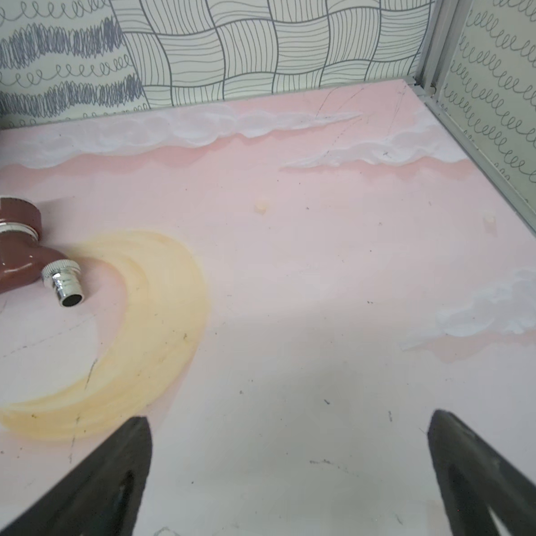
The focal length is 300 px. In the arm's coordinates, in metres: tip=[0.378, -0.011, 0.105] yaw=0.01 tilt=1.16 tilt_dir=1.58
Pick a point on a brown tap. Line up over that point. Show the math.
Brown tap: pixel (22, 261)
Going straight down, the gripper lands at: (291, 472)
Error right in the picture ≈ -0.194 m
Error up in the picture ≈ 0.116 m
Picture right, in the arm's axes = (cos(yaw), sin(yaw)) = (cos(0.01), sin(0.01)) = (1.000, 0.010)
Picture up, in the arm's axes = (-sin(yaw), cos(yaw)) = (-0.010, 1.000)
Move = error right × picture right + error up × picture up = -0.194 × (1.000, 0.010) + 0.116 × (-0.010, 1.000) = (-0.195, 0.114) m
Goal = tip + move = (0.378, -0.011) + (-0.195, 0.114) = (0.183, 0.103) m
Length of the move = √((-0.195)² + 0.114²) = 0.226 m
Lined up already (within 0.02 m)? 0.226 ≥ 0.02, so no
